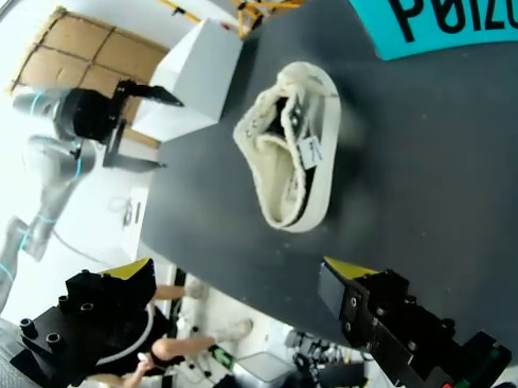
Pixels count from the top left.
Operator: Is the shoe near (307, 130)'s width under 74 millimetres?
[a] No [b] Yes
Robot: a
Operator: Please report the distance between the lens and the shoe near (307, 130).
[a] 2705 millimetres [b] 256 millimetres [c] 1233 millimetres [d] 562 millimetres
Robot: b
